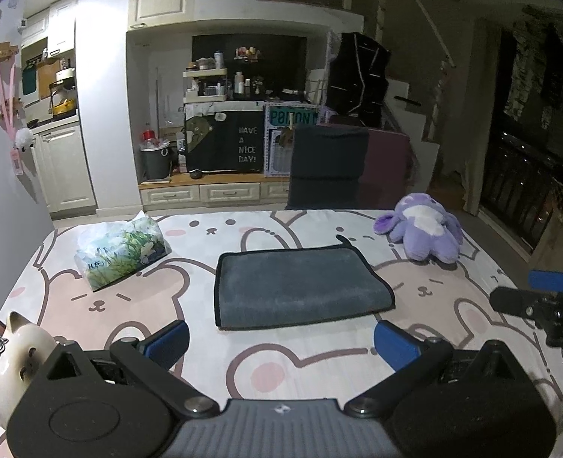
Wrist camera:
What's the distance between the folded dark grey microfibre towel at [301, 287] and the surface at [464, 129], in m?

3.07 m

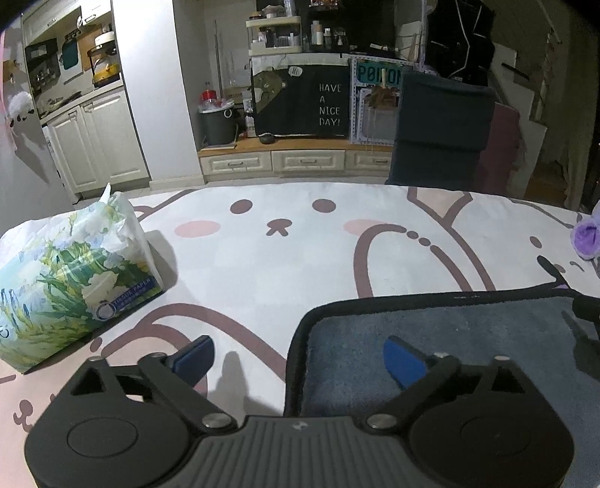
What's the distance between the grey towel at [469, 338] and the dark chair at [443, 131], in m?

0.89 m

